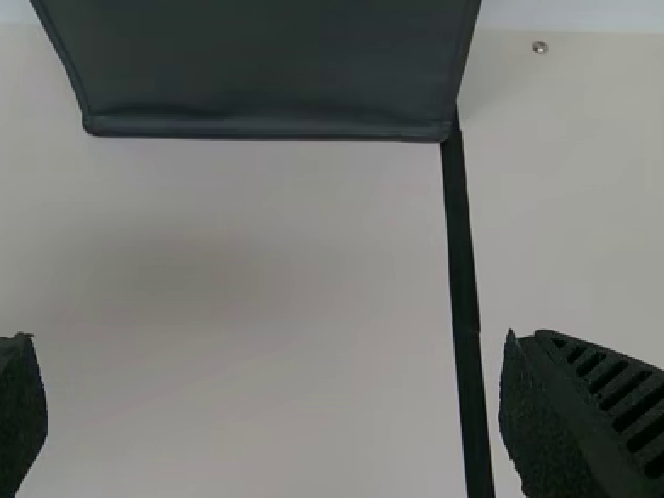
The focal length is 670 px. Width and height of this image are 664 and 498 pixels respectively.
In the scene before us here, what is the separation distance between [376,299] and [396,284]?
20 mm

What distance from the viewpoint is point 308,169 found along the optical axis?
0.532 m

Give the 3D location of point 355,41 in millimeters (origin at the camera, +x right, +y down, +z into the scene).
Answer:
(16, -140, 467)

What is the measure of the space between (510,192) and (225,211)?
0.723ft

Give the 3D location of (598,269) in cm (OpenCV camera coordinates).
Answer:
(19.6, 1.6, 49.3)

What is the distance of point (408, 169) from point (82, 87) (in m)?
0.255

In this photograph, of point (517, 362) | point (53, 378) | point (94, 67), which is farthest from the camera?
point (94, 67)

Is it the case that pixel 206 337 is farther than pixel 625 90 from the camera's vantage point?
No

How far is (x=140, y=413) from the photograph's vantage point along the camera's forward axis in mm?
429

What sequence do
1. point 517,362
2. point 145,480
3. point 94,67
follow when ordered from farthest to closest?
point 94,67 → point 145,480 → point 517,362

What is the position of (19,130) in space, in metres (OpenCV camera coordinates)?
(-0.253, -0.096, 0.544)

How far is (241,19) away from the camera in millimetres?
447

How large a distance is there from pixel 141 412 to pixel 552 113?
403mm

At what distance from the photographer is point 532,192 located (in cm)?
52.6

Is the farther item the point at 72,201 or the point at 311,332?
the point at 72,201

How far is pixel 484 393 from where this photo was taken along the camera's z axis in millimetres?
443

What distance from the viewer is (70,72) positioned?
49.5cm

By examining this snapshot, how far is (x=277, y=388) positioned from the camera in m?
0.441

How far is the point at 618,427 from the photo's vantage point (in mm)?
89

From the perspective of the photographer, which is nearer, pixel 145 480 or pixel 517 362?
pixel 517 362

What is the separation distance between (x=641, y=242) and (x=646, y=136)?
4.06 inches

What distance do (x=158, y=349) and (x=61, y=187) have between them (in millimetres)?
160

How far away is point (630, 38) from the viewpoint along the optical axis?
2.011ft
